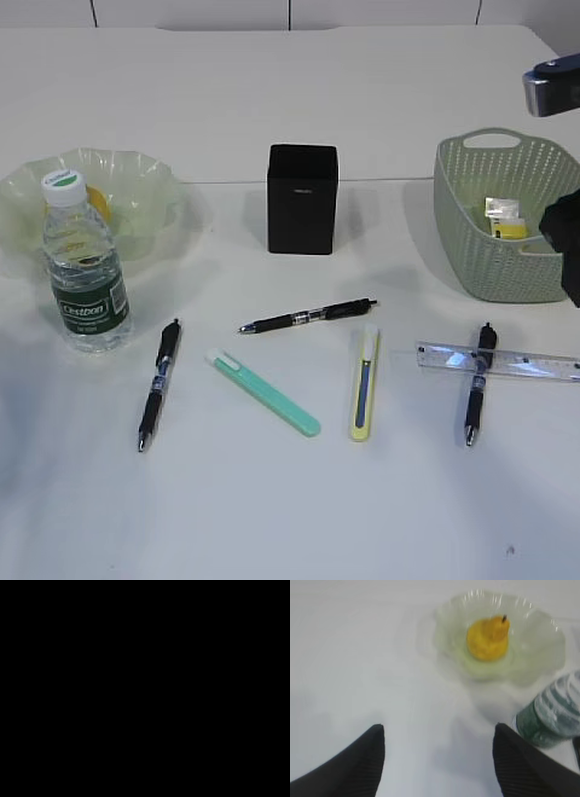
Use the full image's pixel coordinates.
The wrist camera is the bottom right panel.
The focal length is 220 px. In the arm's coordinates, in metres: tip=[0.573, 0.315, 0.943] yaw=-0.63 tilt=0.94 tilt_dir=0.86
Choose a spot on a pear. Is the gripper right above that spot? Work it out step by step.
Pear: pixel (488, 638)
Where the gripper would land: (419, 786)
Gap right in the image ≈ 0.093 m
Gap up in the image ≈ 0.203 m
Image right, in the arm's axes = (cos(yaw), sin(yaw)) = (cos(-0.63), sin(-0.63)) = (0.808, -0.589)
Image up, in the arm's axes = (-sin(yaw), cos(yaw)) = (0.589, 0.808)
Move = gap right × image right + gap up × image up = 0.093 × (0.808, -0.589) + 0.203 × (0.589, 0.808) = (0.195, 0.109) m
Target = tip + move = (0.573, 0.315) + (0.195, 0.109) = (0.768, 0.424) m
Length of the move = √(0.195² + 0.109²) = 0.223 m
Lined up (within 0.02 m)? 0.223 ≥ 0.02, so no
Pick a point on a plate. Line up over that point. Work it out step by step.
Plate: pixel (544, 639)
Where the gripper would land: (419, 786)
Gap right in the image ≈ 0.201 m
Gap up in the image ≈ 0.232 m
Image right, in the arm's axes = (cos(yaw), sin(yaw)) = (cos(-0.63), sin(-0.63)) = (0.808, -0.589)
Image up, in the arm's axes = (-sin(yaw), cos(yaw)) = (0.589, 0.808)
Move = gap right × image right + gap up × image up = 0.201 × (0.808, -0.589) + 0.232 × (0.589, 0.808) = (0.299, 0.069) m
Target = tip + move = (0.573, 0.315) + (0.299, 0.069) = (0.872, 0.384) m
Length of the move = √(0.299² + 0.069²) = 0.307 m
Lined up before the move (within 0.02 m)? 0.307 ≥ 0.02, so no
